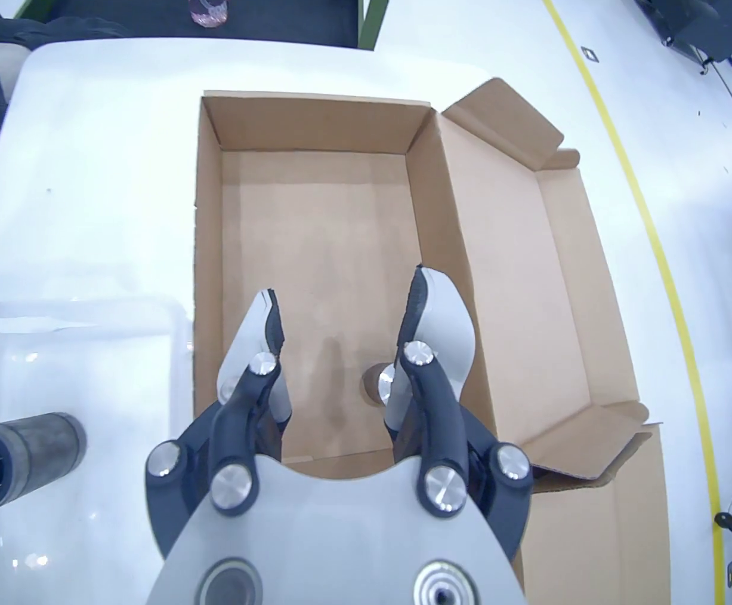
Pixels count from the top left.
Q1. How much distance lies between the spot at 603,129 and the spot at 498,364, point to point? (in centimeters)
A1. 192.5 cm

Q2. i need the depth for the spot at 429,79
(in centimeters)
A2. 36.2 cm

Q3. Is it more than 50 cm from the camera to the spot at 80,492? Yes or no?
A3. no

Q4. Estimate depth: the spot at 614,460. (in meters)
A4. 0.219 m

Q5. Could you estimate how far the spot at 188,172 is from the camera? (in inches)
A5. 10.8 in

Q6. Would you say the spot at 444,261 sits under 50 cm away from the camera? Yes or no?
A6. yes

